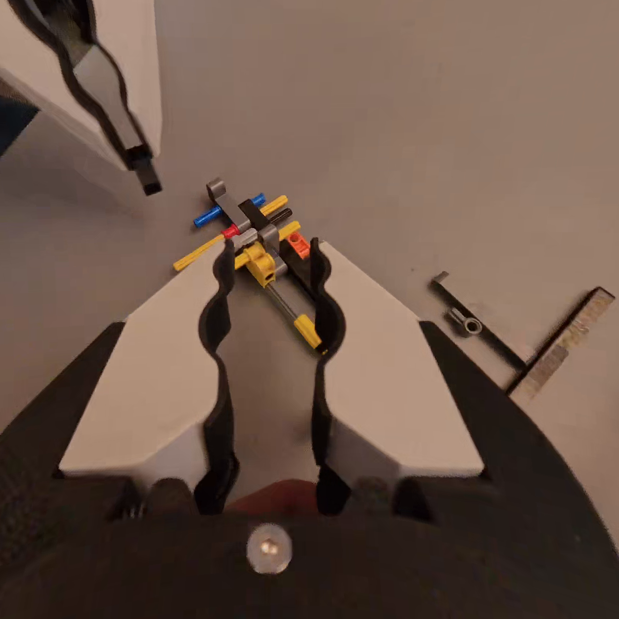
Operator: Please compute the straight-line distance between the surface at (512,139) and the surface at (430,271).
[1] 10 cm
[2] 27 cm
[3] 6 cm
[4] 17 cm
Robot: 1
Operator: The surface at (336,111) is how far from the camera?
[1] 44 cm
[2] 24 cm
Robot: 2
Operator: Tell me if the surface at (280,252) is beyond 37 cm from the camera.
[1] Yes
[2] No
Robot: 2
